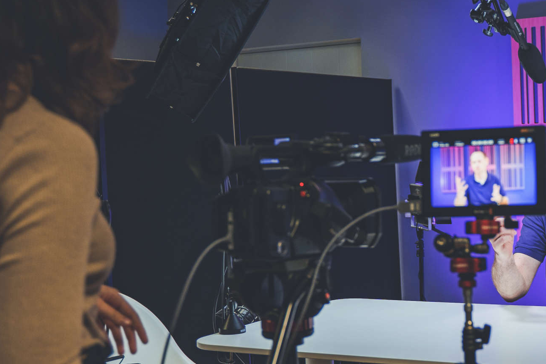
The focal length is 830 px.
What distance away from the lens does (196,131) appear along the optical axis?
3.50 m

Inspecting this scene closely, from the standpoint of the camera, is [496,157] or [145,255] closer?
[496,157]

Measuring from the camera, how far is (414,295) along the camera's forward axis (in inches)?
194

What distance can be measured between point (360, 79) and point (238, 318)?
239cm

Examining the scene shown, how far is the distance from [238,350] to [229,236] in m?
1.11

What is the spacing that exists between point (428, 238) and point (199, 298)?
72.2 inches

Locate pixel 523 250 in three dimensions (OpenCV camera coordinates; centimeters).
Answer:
(90, 25, 292)

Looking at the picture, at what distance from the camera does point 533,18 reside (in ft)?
14.7

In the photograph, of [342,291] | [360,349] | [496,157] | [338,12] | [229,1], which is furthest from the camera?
[338,12]

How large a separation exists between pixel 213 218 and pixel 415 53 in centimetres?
371

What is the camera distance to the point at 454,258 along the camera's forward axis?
4.32ft

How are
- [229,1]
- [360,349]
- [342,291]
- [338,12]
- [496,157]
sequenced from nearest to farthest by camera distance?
[496,157] < [360,349] < [229,1] < [342,291] < [338,12]

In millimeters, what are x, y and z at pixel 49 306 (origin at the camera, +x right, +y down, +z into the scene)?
(-209, 118, 817)

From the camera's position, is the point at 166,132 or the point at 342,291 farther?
the point at 342,291

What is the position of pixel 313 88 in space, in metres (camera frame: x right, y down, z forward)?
(0.21, -0.47, 4.18)

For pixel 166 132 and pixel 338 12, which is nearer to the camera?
pixel 166 132

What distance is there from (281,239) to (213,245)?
12 cm

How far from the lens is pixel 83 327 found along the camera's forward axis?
99 cm

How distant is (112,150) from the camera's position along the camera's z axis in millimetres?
3187

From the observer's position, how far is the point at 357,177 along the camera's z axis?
462cm

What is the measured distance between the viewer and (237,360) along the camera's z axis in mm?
3557

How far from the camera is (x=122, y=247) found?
318 cm

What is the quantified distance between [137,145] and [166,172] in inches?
6.7
